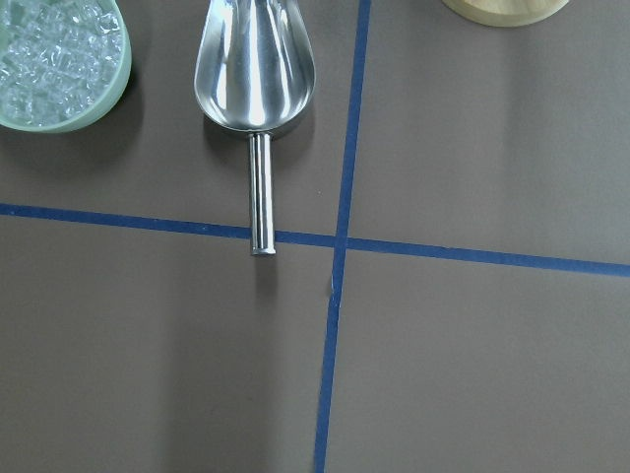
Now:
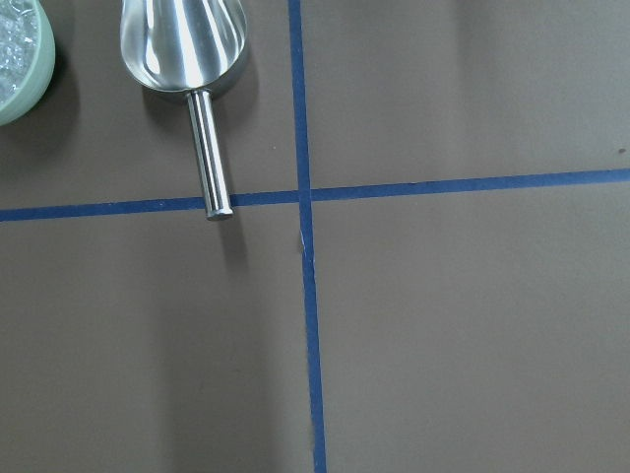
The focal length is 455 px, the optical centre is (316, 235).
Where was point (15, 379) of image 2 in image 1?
[36, 372]
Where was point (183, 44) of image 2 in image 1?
[252, 84]
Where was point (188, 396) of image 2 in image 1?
[199, 416]
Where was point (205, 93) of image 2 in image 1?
[266, 135]
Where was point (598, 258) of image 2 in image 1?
[610, 348]
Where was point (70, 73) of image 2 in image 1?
[139, 91]
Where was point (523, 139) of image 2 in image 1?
[555, 223]
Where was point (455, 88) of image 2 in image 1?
[498, 164]
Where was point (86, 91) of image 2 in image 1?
[150, 109]
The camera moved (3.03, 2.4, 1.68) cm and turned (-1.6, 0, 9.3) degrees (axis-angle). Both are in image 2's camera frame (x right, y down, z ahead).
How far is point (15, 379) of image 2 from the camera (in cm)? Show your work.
Same point in image 1: (36, 372)
Lens distortion: small
Without the rotation = (36, 372) rotated by (1.6, 0, -9.3) degrees = (63, 401)
Disparity in x = 63 − 15 = 48 px
Pixels from centre = 63 − 316 = -253 px
Depth = (focal length × move right − pixels from centre × move ahead) ÷ disparity = (455 × 3.03 − (-253) × 1.68) ÷ 48 = (1378.65 − (-425.04)) ÷ 48 = 1803.69 ÷ 48 = 37.6 cm
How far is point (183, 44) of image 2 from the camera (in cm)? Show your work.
Same point in image 1: (252, 84)
Lens distortion: small
Without the rotation = (252, 84) rotated by (1.6, 0, -9.3) degrees = (227, 82)
Disparity in x = 227 − 183 = 44 px
Pixels from centre = 227 − 316 = -89 px
Depth = (focal length × move right − pixels from centre × move ahead) ÷ disparity = (455 × 3.03 − (-89) × 1.68) ÷ 44 = (1378.65 − (-149.52)) ÷ 44 = 1528.17 ÷ 44 = 34.7 cm
